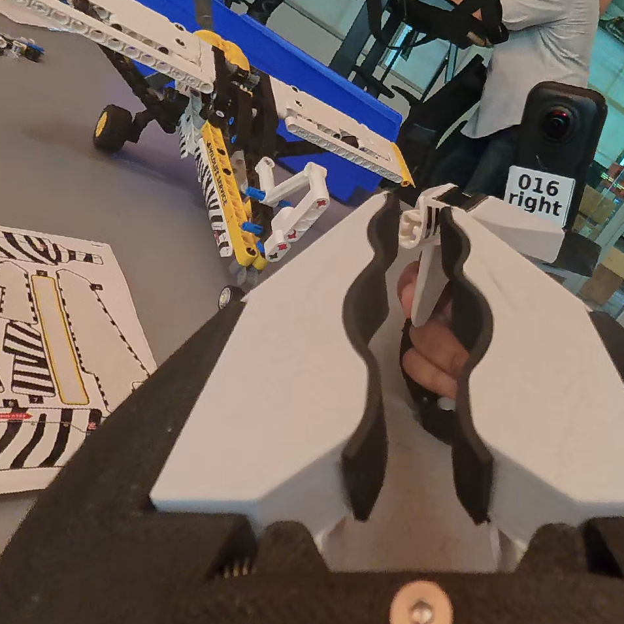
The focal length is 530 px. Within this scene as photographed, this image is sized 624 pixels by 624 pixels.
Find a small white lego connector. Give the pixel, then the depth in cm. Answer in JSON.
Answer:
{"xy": [415, 224], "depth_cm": 14.5}

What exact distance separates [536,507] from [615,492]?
0.40 inches

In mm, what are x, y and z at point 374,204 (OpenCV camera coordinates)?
(16, -26, 125)

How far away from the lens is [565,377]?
75 mm

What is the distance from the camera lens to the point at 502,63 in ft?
5.934

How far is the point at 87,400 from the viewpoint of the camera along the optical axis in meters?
0.203

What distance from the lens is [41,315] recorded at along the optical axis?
229 mm

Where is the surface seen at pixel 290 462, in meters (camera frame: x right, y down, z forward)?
(-0.001, 0.019, 0.072)

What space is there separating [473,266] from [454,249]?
0.062 feet

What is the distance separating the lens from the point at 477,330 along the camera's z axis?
0.322 feet

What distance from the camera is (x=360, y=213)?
122mm

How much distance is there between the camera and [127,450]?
0.079 m

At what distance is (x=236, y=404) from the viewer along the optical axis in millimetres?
83
